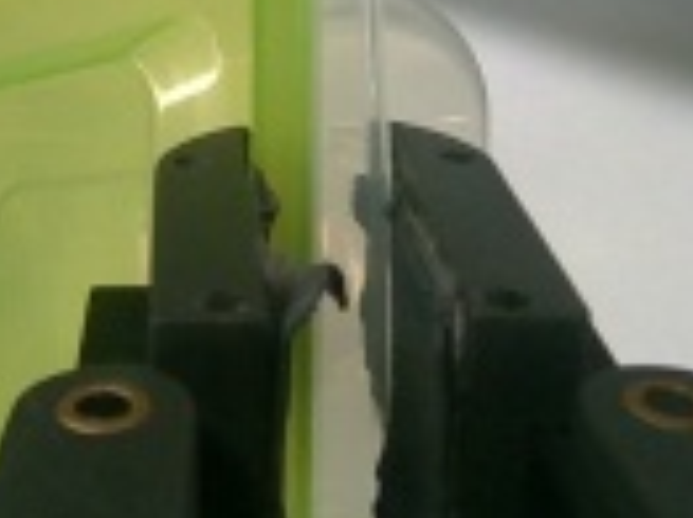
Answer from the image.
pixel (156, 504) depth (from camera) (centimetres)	6.4
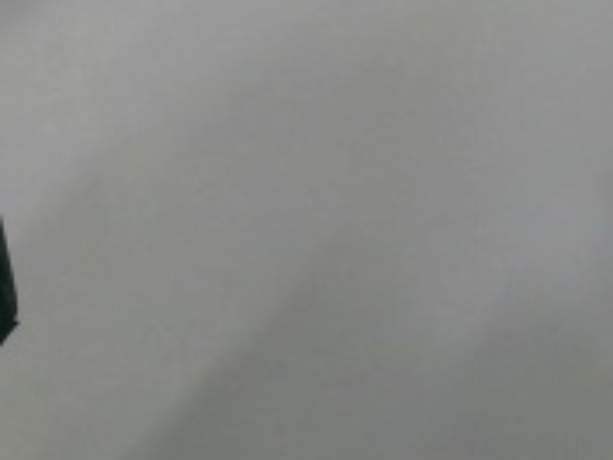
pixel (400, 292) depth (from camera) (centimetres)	13.1
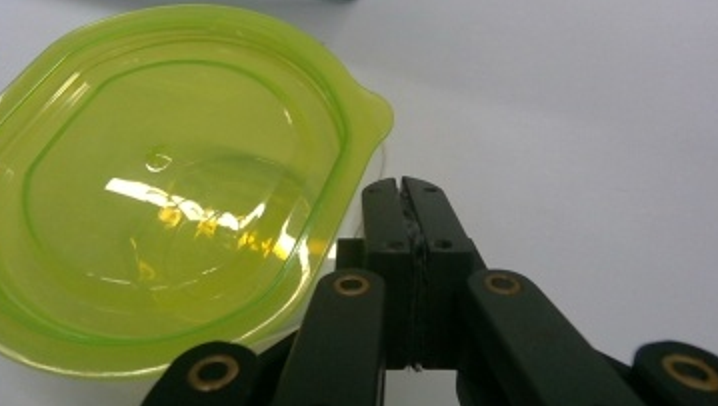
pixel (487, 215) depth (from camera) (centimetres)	16.7
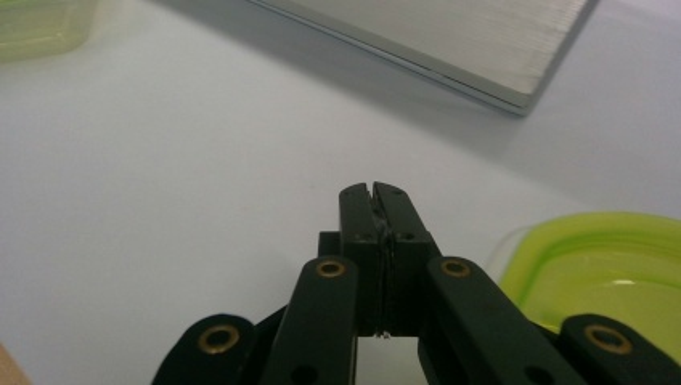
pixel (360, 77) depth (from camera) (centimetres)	22.7
